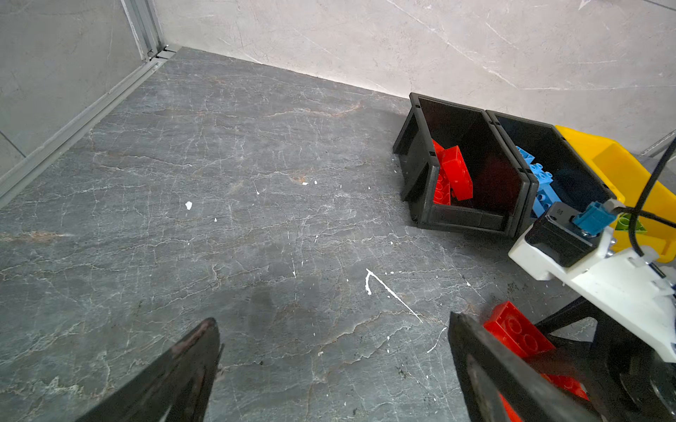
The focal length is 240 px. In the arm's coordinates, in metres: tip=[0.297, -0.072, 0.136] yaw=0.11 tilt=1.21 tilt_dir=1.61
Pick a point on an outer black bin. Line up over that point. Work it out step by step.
Outer black bin: pixel (451, 123)
Where the gripper would land: (305, 381)
Gap right in the image ≈ 0.193 m
Gap up in the image ≈ 0.297 m
Image right, in the arm's axes = (cos(yaw), sin(yaw)) = (cos(0.11), sin(0.11)) = (0.994, 0.110)
Image up, in the arm's axes = (-sin(yaw), cos(yaw)) = (-0.110, 0.994)
Move = gap right × image right + gap up × image up = 0.193 × (0.994, 0.110) + 0.297 × (-0.110, 0.994) = (0.159, 0.316) m
Target = tip + move = (0.297, -0.072) + (0.159, 0.316) = (0.456, 0.244) m
Distance to move = √(0.159² + 0.316²) = 0.354 m
Lined up before the move (within 0.02 m)? 0.354 ≥ 0.02, so no
